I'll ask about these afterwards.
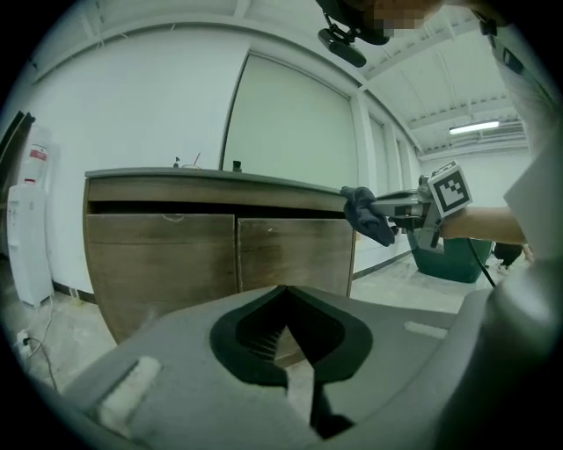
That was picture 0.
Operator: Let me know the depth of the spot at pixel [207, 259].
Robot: Approximately 0.251 meters.
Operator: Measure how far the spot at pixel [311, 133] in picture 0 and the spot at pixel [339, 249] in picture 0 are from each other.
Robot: Approximately 1.219 meters.
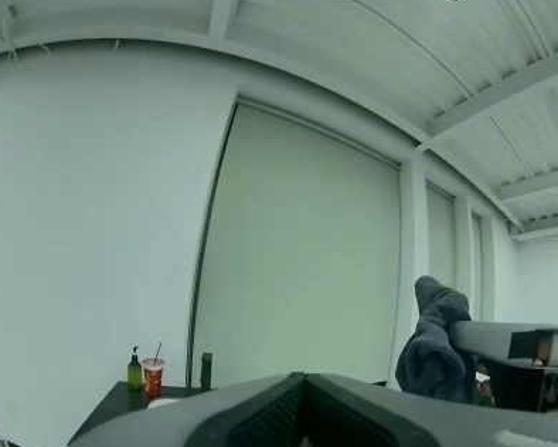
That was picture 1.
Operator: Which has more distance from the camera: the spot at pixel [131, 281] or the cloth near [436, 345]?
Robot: The spot at pixel [131, 281].
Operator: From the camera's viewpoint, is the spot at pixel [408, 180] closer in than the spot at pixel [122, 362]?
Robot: Nope.
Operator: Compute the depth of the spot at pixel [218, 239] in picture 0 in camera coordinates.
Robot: Approximately 0.261 meters.
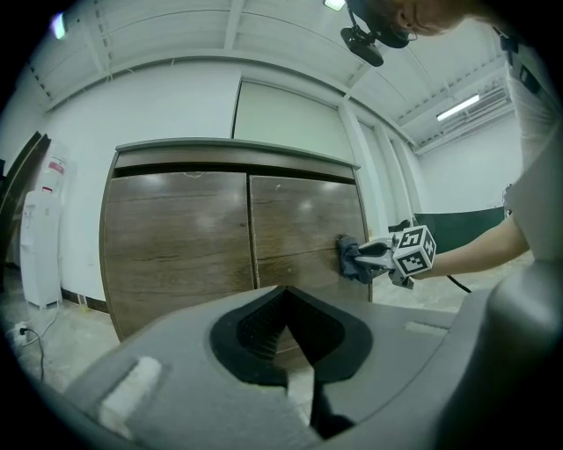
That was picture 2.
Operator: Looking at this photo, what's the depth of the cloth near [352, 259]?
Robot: Approximately 0.338 meters.
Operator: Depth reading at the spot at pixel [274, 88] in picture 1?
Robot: Approximately 1.409 meters.
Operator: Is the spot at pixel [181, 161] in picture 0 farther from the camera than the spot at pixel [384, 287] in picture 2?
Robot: Nope.
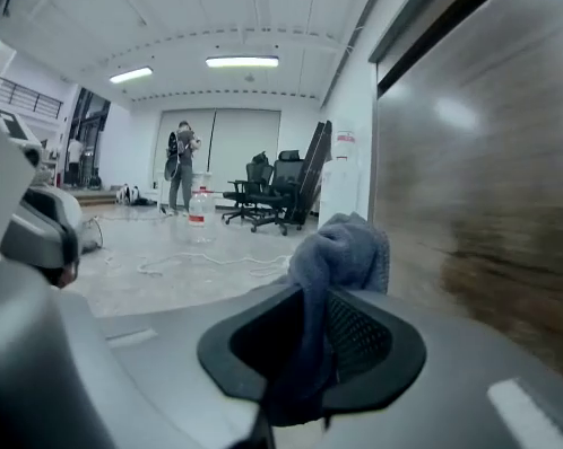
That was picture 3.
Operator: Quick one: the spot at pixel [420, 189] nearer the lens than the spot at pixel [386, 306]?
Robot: Nope.
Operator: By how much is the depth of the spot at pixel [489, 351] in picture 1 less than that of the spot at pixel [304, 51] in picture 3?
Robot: 1.719 meters.
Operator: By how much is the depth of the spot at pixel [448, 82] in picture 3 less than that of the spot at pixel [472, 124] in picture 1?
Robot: 1.290 meters.
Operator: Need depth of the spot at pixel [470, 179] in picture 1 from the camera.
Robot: Approximately 1.962 meters.
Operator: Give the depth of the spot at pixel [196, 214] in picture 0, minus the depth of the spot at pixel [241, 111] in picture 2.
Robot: -0.835 meters.
